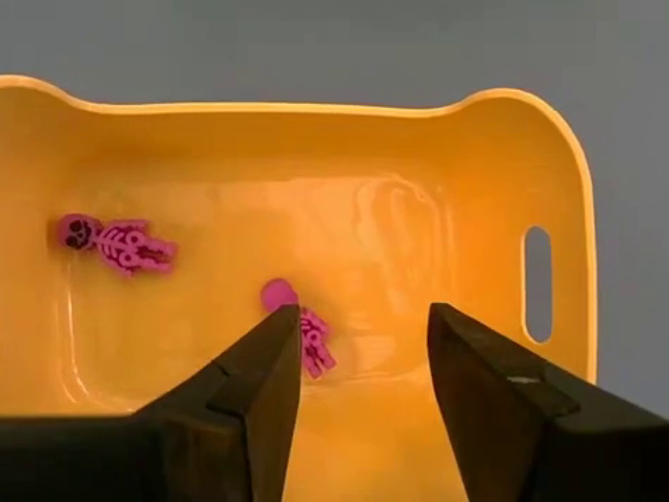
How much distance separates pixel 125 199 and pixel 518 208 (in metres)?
0.122

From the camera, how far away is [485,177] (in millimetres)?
143

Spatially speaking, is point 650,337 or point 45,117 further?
point 650,337

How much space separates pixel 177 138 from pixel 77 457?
110 mm

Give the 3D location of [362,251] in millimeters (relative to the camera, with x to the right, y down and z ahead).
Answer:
(10, 0, 160)

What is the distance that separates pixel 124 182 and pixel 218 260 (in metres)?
0.038

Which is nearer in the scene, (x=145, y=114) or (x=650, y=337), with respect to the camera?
(x=145, y=114)

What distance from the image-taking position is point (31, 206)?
4.86 inches

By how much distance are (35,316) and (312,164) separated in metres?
0.095

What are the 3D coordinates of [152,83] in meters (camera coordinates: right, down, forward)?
(-0.061, -0.056, 0.150)

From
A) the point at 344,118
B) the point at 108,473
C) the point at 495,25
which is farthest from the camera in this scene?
the point at 495,25

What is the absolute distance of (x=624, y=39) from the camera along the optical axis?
7.21 inches

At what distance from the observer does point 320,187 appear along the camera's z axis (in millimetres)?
156

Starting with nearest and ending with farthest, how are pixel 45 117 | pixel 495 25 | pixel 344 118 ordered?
1. pixel 45 117
2. pixel 344 118
3. pixel 495 25

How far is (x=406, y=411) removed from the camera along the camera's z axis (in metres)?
0.155

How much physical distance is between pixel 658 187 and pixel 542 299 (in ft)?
0.226

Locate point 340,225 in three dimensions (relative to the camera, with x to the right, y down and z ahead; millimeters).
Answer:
(2, -9, 158)

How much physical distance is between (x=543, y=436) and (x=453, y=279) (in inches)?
4.01

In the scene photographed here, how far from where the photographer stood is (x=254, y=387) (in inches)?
2.53

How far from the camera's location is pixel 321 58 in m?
0.161

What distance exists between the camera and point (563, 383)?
6.7cm

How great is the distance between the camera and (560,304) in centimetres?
12.4
